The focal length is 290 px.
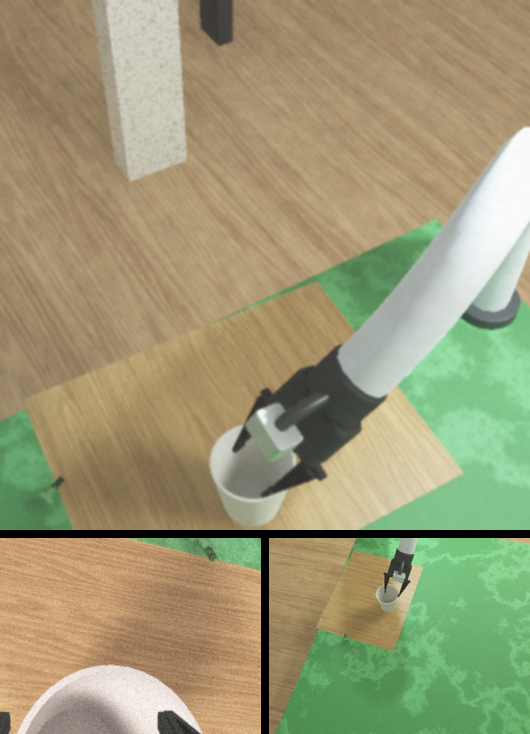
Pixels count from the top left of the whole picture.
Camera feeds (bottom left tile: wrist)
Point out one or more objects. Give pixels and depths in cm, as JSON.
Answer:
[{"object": "bolt", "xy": [204, 544], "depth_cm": 29.6}]

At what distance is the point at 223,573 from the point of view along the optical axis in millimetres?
311

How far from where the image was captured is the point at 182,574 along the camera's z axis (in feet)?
0.95

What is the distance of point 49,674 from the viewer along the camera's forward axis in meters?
0.22

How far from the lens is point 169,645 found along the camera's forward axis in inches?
10.38

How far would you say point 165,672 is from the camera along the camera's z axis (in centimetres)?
25.5
